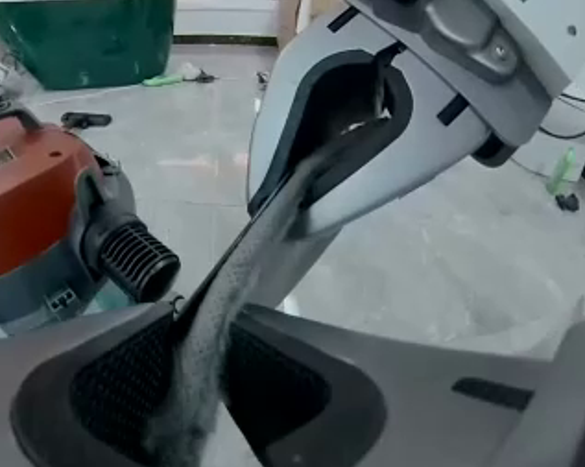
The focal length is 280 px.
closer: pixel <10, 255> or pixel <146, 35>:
Pixel <10, 255>
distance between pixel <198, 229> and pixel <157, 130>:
574 mm
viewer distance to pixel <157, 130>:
980 mm
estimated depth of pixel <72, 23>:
828 mm
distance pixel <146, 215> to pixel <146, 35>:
1171 mm
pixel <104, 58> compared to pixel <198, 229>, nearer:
Pixel <198, 229>
